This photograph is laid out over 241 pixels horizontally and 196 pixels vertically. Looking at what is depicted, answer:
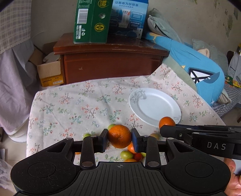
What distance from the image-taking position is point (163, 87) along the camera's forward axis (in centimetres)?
51.2

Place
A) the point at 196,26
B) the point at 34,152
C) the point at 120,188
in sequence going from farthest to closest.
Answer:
1. the point at 196,26
2. the point at 34,152
3. the point at 120,188

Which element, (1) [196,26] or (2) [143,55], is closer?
(2) [143,55]

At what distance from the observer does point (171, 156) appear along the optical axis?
7.1 centimetres

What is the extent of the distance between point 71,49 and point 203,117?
1.798 ft

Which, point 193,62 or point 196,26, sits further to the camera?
point 196,26

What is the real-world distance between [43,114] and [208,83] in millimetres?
580

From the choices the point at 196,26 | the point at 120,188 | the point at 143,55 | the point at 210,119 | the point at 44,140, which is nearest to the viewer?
the point at 120,188

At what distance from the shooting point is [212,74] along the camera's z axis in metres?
0.296

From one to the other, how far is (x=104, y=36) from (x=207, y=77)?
39.9 cm

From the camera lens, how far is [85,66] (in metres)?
0.396

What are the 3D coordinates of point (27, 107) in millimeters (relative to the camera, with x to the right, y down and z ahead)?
(-472, 17, 423)

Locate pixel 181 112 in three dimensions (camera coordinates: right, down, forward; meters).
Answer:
(0.250, 0.033, 0.414)

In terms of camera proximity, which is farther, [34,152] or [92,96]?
[92,96]

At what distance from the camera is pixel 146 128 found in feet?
1.089

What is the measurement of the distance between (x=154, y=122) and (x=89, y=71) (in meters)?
0.305

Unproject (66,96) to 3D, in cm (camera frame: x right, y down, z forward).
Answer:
(-19.8, -2.8, 37.6)

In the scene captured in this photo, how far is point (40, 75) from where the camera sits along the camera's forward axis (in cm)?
43.6

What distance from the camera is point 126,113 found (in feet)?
1.196

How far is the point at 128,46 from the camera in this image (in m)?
0.385

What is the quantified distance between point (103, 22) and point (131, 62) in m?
0.212

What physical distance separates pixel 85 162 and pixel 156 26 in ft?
2.088

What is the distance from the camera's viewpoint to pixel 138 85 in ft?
1.626
